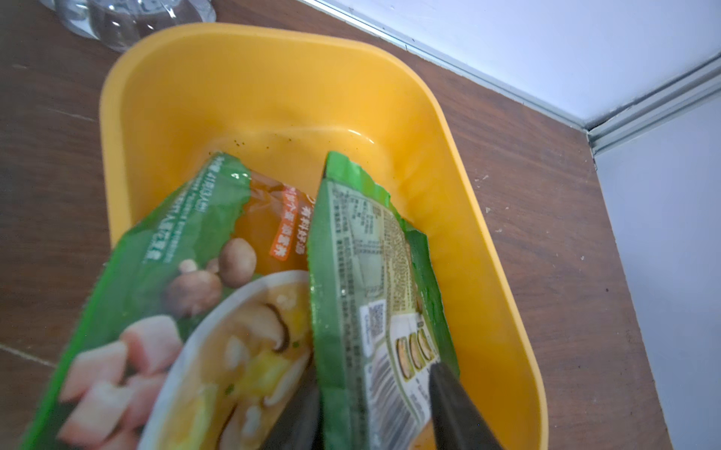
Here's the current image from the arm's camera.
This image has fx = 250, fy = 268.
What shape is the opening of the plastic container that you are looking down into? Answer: It is roughly rectangular with rounded corners.
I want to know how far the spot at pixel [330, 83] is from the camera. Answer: Approx. 17.4cm
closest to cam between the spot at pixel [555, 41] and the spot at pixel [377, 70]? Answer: The spot at pixel [377, 70]
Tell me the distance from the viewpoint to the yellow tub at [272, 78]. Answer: Approx. 15.8cm
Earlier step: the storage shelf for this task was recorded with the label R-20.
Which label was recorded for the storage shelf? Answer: The storage shelf was recorded with the label R-20.
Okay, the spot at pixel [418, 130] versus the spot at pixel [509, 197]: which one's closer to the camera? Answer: The spot at pixel [418, 130]
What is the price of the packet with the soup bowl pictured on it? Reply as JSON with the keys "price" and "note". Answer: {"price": null, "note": "I can't tell the price from this photo."}
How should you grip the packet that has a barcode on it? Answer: Pinch it gently but firmly by its edge so that the soft packaging doesn't tear or slip.
